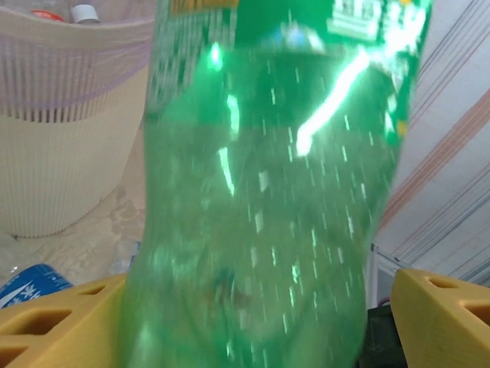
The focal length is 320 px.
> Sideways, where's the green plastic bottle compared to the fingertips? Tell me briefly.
From here, 0.3 cm right.
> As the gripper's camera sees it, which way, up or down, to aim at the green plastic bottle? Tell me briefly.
Move the hand up.
